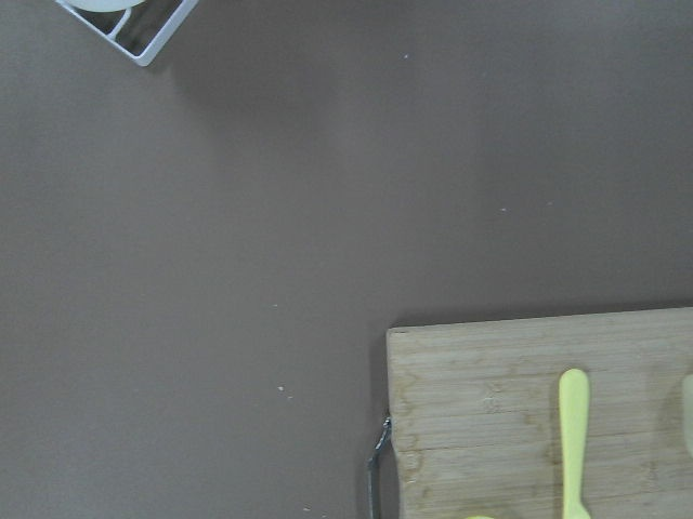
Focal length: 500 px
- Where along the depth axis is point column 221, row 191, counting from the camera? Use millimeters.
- Approx. 368 millimeters
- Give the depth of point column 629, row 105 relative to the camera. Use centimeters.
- Approx. 38.7 centimeters
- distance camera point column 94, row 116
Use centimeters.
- Approx. 36.3 centimeters
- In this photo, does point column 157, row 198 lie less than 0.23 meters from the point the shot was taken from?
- Nope
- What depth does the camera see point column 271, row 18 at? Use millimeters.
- Approx. 371 millimeters
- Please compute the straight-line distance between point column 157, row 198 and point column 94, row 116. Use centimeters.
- Approx. 7.4 centimeters
